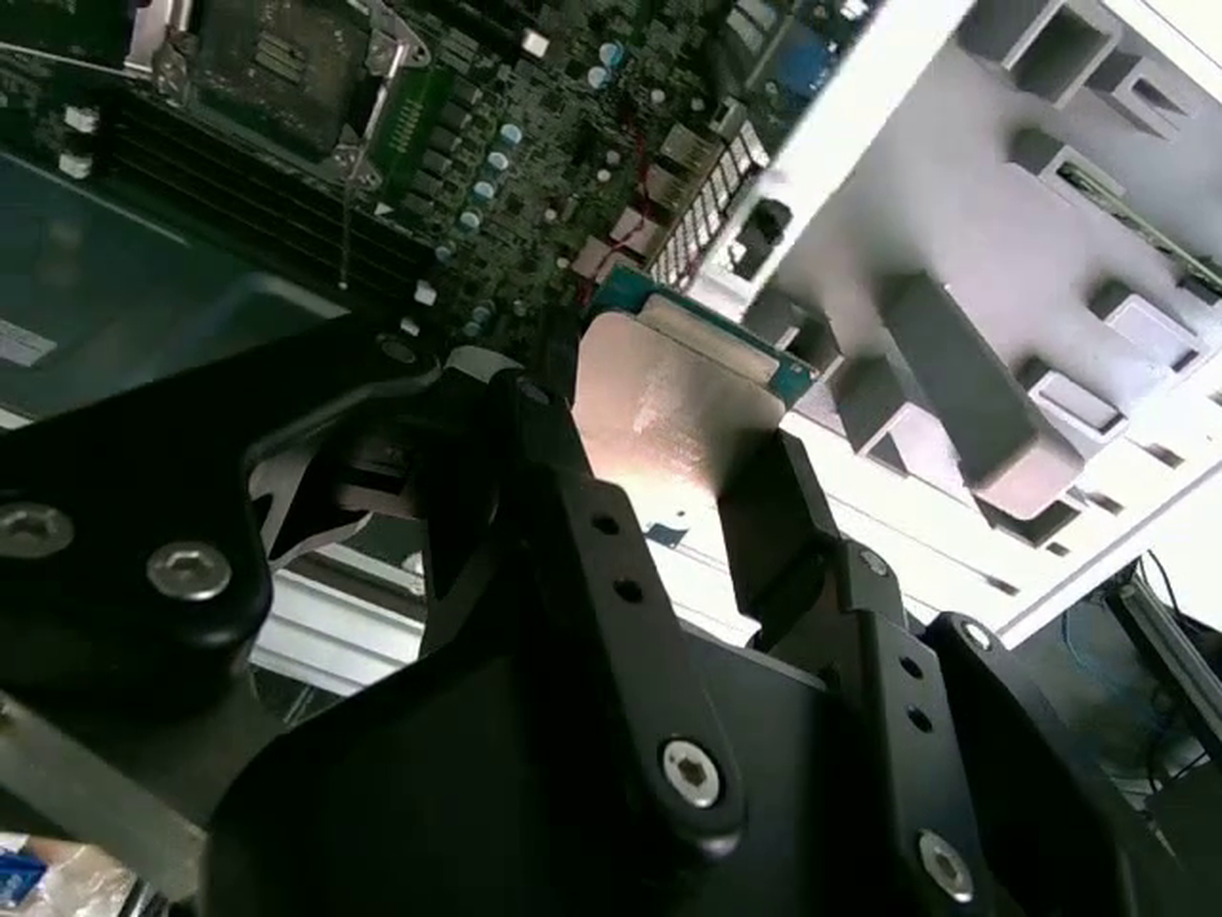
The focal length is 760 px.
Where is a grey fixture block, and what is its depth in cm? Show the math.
Pixel: (1016, 463)
Edges: (942, 423), (1007, 370)
Span in pixels = √((1007 - 942)² + (423 - 370)²) = 84 px
True span ≈ 2.9 cm
Distance from the camera = focal length × true span / span in pixels = 760 × 2.9 / 84 = 26.2 cm
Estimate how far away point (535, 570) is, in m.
0.082
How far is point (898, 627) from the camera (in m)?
0.099
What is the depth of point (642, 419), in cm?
14.7
